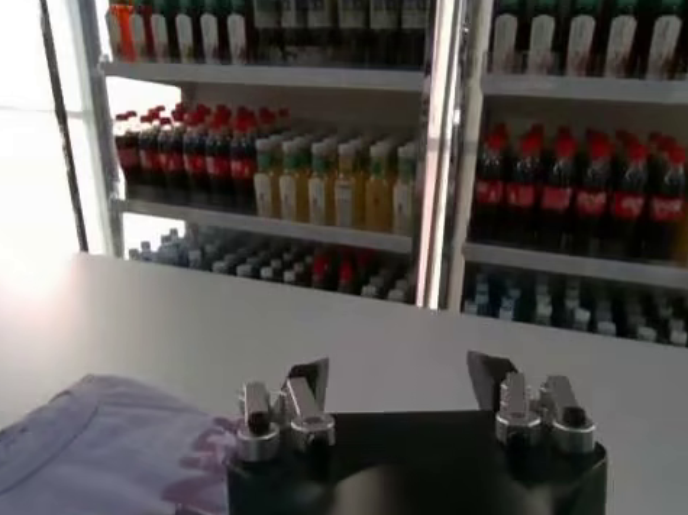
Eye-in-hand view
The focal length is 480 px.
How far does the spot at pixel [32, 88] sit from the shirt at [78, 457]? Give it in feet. 8.1 feet.
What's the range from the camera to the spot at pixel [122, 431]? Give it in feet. 1.3 feet.
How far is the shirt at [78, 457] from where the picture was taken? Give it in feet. 1.2 feet.
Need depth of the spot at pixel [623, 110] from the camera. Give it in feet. 3.8 feet.
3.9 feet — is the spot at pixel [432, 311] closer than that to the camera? Yes.
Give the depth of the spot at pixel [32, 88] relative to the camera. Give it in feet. 7.6 feet.
